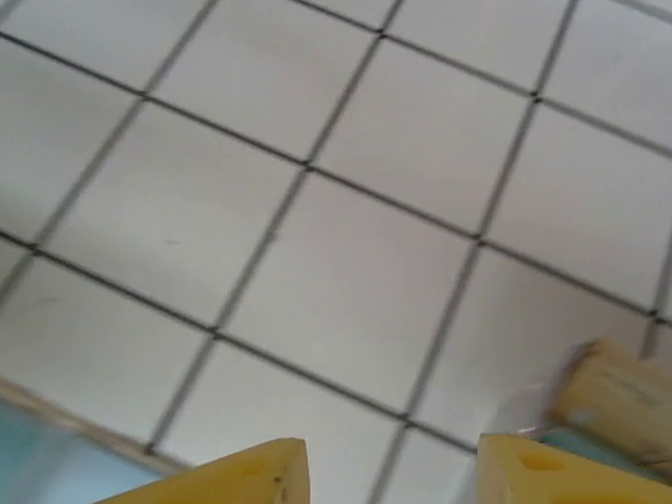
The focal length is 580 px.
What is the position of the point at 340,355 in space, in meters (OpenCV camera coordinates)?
(0.002, 0.049, 0.274)

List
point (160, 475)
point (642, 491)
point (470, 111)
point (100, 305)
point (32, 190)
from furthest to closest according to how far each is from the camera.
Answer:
point (470, 111), point (32, 190), point (100, 305), point (160, 475), point (642, 491)

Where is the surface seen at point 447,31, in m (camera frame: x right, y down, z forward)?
(0.068, -0.134, 0.343)

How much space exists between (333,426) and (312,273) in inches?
2.91

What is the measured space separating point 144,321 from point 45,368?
4.7cm

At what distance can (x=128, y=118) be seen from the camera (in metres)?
0.32

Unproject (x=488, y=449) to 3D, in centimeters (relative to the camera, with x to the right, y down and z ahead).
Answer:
(2.2, 2.8, 8.1)

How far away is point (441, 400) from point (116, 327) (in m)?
0.16

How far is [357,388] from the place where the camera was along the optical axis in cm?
26.9

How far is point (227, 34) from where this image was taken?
338 millimetres

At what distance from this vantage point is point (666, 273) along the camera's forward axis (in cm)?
29.0

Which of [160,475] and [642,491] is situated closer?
[642,491]

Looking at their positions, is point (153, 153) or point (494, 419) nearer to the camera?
point (494, 419)

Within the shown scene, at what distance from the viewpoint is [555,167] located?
31.1 centimetres

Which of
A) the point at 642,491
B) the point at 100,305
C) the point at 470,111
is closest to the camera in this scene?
the point at 642,491

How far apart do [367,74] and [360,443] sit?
202 millimetres

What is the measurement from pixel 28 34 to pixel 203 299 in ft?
0.62

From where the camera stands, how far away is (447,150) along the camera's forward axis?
1.030ft

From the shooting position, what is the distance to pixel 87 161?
0.31 meters

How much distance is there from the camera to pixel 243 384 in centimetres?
26.9

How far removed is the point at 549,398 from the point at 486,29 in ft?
0.75

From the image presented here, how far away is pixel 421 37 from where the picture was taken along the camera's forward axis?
1.117 feet
